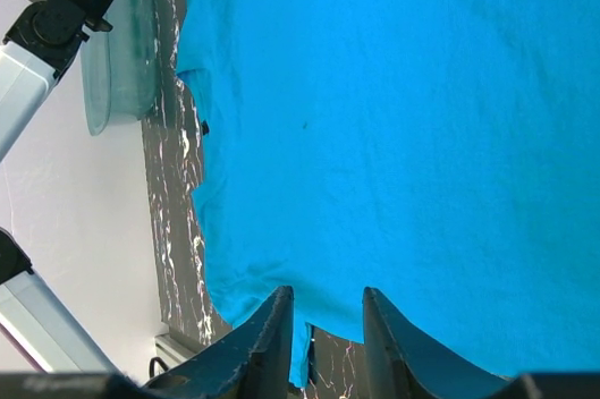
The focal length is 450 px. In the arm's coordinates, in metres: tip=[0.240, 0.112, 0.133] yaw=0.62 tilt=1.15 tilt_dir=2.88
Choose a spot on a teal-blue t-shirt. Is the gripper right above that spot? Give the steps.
Teal-blue t-shirt: at (453, 134)
Going straight down, the gripper lands at: (526, 259)
Error right in the image: about -0.045 m
Error up in the image: about 0.065 m
Image right, in the arm's axes = (cos(yaw), sin(yaw)) = (cos(0.62), sin(0.62)) = (0.814, 0.581)
Image up, in the arm's axes = (-sin(yaw), cos(yaw)) = (-0.581, 0.814)
Move = error right * image right + error up * image up = -0.045 * (0.814, 0.581) + 0.065 * (-0.581, 0.814) = (-0.074, 0.027) m
Target = tip + move = (0.240, 0.112) + (-0.074, 0.027) = (0.166, 0.139) m
Length of the move = sqrt((-0.074)^2 + 0.027^2) = 0.079 m
Lined up (within 0.02 m)? 0.079 >= 0.02, so no
